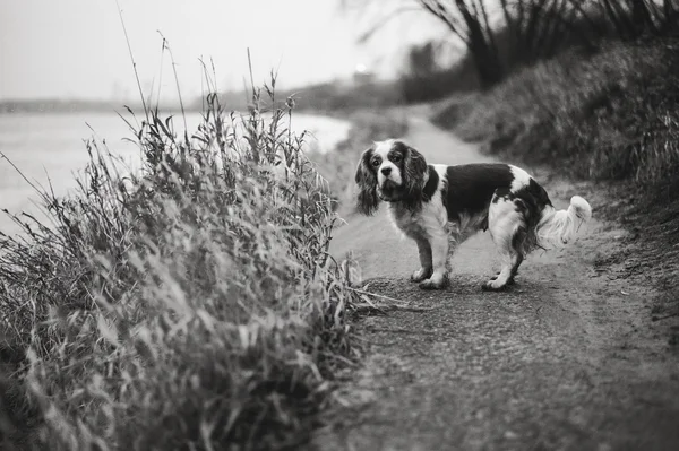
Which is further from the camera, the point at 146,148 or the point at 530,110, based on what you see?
the point at 530,110

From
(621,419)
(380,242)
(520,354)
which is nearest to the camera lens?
(621,419)

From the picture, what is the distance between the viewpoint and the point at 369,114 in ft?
78.5

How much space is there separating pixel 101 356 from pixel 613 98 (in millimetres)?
6965

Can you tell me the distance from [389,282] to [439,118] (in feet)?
61.3

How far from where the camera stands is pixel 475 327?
2854 mm

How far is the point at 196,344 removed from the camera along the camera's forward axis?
6.89 ft

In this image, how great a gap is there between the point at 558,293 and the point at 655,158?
2467 mm

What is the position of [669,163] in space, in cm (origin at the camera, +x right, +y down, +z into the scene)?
(309, -58, 479)

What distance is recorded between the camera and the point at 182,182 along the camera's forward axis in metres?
3.19

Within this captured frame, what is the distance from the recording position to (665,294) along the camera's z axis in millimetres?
3076

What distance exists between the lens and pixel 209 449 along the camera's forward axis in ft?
5.74

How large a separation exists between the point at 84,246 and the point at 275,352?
2.04m

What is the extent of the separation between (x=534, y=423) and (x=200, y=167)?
2.36 metres

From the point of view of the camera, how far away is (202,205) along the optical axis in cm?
291

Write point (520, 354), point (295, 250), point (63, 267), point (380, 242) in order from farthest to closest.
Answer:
point (380, 242) → point (63, 267) → point (295, 250) → point (520, 354)

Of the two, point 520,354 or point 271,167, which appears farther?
point 271,167

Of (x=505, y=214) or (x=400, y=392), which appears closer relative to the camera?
(x=400, y=392)

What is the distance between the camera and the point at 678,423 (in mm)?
1771

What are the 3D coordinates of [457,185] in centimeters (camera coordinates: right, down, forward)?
(91, -30, 390)

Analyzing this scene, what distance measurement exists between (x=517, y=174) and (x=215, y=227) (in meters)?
2.37

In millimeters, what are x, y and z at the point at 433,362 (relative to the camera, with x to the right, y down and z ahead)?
(446, 647, 2410)

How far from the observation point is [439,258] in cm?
377
